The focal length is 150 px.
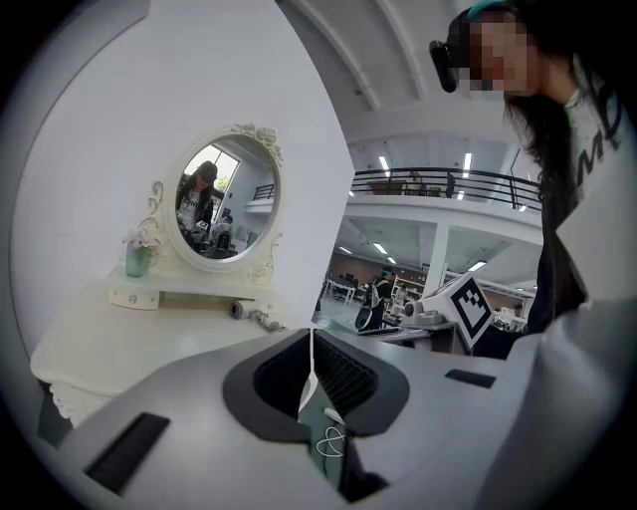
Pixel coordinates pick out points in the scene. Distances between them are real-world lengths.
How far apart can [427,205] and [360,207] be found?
1413 mm

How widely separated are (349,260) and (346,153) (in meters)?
4.71

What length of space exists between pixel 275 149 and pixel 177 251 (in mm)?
632

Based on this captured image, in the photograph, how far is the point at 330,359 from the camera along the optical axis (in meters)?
0.08

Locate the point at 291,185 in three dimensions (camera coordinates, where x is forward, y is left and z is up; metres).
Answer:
(0.792, 0.147, 0.384)

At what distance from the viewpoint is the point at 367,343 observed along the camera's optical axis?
82 millimetres

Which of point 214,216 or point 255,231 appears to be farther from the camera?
point 255,231

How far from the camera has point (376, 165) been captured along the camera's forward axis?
4608 mm

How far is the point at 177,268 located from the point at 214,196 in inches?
13.02

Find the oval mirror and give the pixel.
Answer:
(227, 204)

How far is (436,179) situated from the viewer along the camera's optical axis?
104.22 inches

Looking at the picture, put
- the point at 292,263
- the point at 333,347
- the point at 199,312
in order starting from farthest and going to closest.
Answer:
the point at 292,263 → the point at 199,312 → the point at 333,347

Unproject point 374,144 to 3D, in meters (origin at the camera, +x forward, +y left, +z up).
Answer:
(3.917, -1.794, 3.420)

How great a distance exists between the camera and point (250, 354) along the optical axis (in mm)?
67

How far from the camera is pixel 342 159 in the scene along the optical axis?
116.5cm

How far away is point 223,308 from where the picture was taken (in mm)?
560

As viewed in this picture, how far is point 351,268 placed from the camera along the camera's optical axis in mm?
5708

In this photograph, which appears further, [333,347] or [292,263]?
[292,263]
